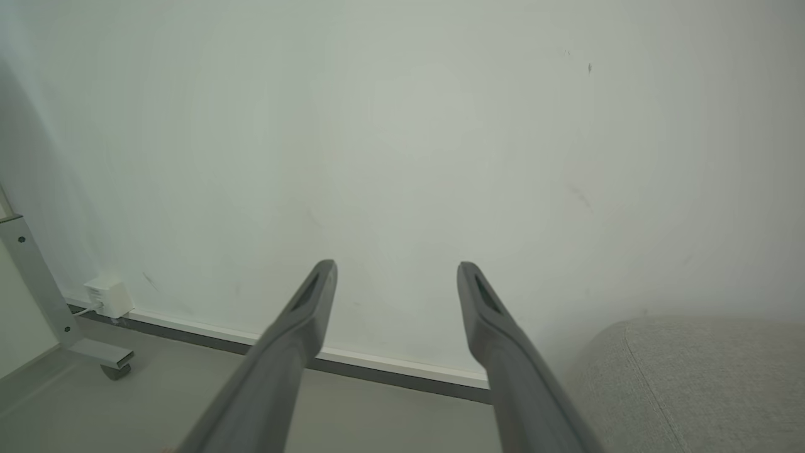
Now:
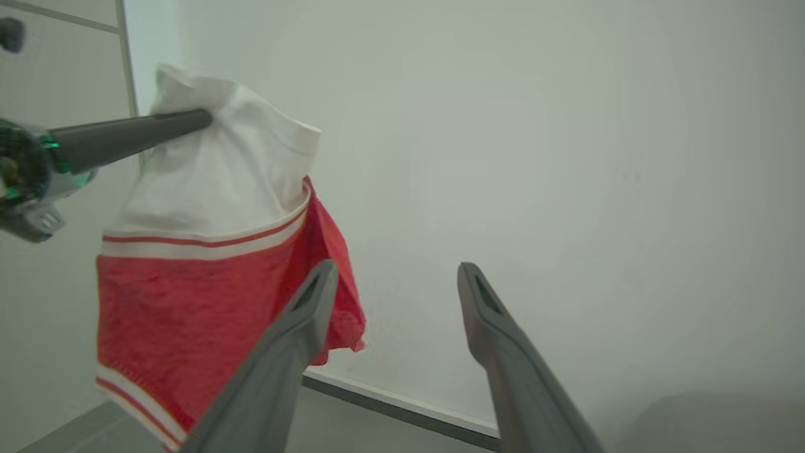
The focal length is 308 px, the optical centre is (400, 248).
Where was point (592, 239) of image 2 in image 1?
[542, 152]
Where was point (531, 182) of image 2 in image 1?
[471, 79]
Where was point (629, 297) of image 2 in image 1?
[579, 220]
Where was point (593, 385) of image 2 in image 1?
[536, 319]
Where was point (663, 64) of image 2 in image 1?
out of view
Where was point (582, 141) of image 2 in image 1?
[533, 21]
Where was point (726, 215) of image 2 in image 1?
[691, 118]
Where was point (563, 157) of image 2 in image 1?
[510, 44]
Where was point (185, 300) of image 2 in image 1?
out of view
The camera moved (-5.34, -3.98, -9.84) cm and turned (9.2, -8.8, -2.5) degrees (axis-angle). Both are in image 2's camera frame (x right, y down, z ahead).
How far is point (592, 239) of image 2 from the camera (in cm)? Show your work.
Same point in image 1: (542, 152)
Lens distortion: small
Corrected for the turn = (542, 152) rotated by (-9.2, 8.8, 2.5) degrees = (601, 206)
Disparity in y = 206 - 239 = -33 px
Pixels from centre = 206 - 248 = -42 px
Depth = (focal length * move down - pixels from centre * move ahead) / disparity = (308 * (-3.98) - (-42) * (-9.84)) / (-33) = (-1225.84 - 413.28) / (-33) = -1639.12 / (-33) = 49.7 cm
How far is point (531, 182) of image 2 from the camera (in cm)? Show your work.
Same point in image 1: (471, 79)
Lens distortion: small
Corrected for the turn = (471, 79) rotated by (-9.2, 8.8, 2.5) degrees = (522, 136)
Disparity in y = 136 - 182 = -46 px
Pixels from centre = 136 - 248 = -112 px
Depth = (focal length * move down - pixels from centre * move ahead) / disparity = (308 * (-3.98) - (-112) * (-9.84)) / (-46) = (-1225.84 - 1102.08) / (-46) = -2327.92 / (-46) = 50.6 cm
